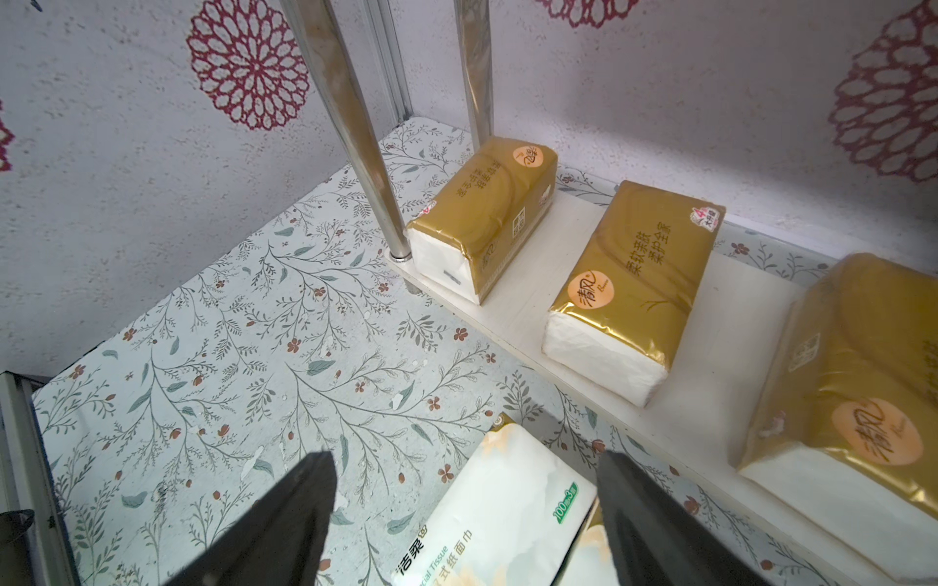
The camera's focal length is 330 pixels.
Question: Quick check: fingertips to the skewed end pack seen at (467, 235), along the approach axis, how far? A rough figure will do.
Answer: Still 0.21 m.

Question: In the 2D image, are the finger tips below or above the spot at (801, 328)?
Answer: In the 2D image, the finger tips are below the spot at (801, 328).

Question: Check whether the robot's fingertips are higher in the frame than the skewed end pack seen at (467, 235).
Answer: No.

